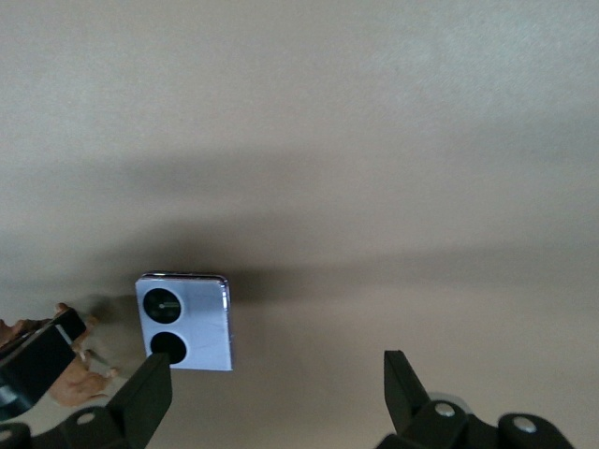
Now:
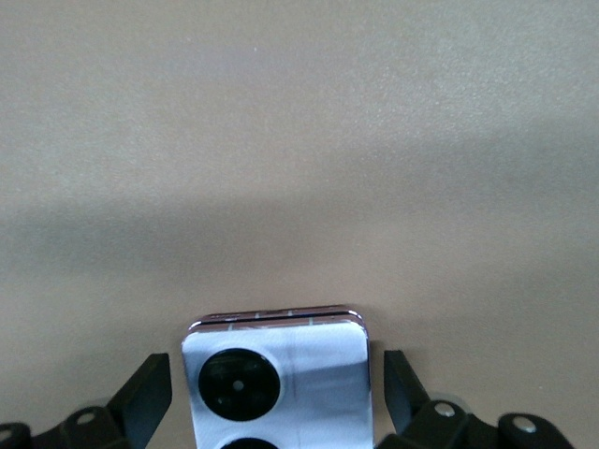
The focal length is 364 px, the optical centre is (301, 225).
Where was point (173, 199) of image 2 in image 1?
[133, 212]
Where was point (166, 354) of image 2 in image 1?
[128, 288]
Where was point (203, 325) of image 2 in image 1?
[147, 275]
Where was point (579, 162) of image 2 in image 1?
[339, 212]
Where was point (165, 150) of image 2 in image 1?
[129, 187]
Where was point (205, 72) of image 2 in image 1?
[149, 151]
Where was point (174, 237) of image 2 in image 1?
[134, 230]
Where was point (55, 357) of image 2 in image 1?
[75, 284]
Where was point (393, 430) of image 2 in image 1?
on the gripper
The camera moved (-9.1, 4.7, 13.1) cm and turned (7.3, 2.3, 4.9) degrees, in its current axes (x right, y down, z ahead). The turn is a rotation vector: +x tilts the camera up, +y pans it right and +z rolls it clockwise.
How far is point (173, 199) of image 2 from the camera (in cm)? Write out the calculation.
In image 1: (133, 212)
Lens distortion: small
Without the rotation = (133, 212) rotated by (-7.3, -2.3, -4.9) degrees = (115, 274)
Disparity in y = 274 - 199 = 75 px
Pixels from centre = 274 - 225 = 49 px
Depth = (focal length * move down - pixels from centre * move ahead) / disparity = (364 * 4.7 - 49 * 13.1) / 75 = (1710.8 - 641.9) / 75 = 1068.9 / 75 = 14.3 cm
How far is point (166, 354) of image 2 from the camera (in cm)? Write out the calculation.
In image 1: (128, 288)
Lens distortion: small
Without the rotation = (128, 288) rotated by (-7.3, -2.3, -4.9) degrees = (112, 355)
Disparity in x = 112 - 166 = -54 px
Pixels from centre = 112 - 301 = -189 px
Depth = (focal length * move right - pixels from centre * move ahead) / disparity = (364 * (-9.1) - (-189) * 13.1) / (-54) = (-3312.4 - (-2475.9)) / (-54) = -836.5 / (-54) = 15.5 cm
